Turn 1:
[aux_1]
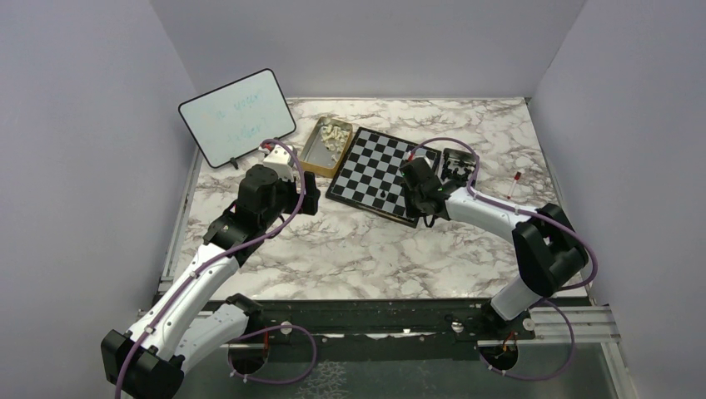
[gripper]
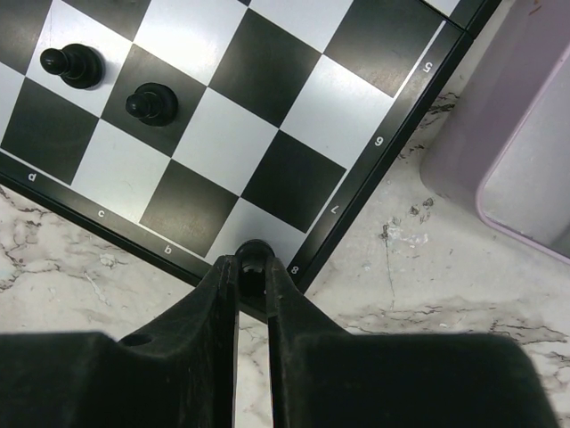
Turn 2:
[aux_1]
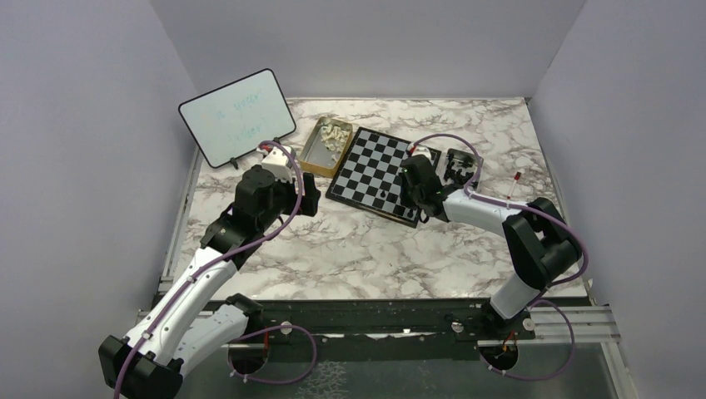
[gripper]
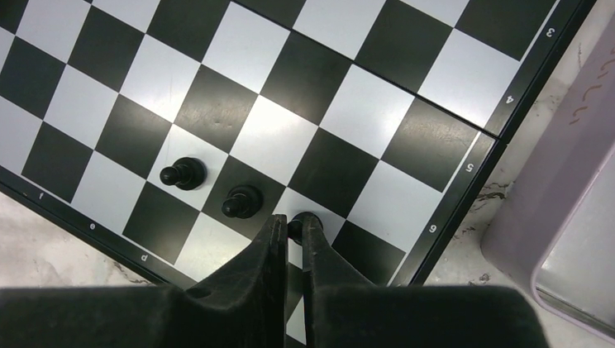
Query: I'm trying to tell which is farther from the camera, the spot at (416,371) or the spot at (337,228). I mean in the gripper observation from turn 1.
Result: The spot at (337,228), I'd say.
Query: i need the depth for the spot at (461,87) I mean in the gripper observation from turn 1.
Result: It's roughly 16.4cm from the lens.
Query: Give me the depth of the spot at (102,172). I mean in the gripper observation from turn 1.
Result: Roughly 15.4cm from the viewpoint.
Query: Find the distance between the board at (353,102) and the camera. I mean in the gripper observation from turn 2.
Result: Roughly 16.2cm from the viewpoint.
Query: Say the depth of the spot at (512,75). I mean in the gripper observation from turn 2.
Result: The depth is 15.3cm.
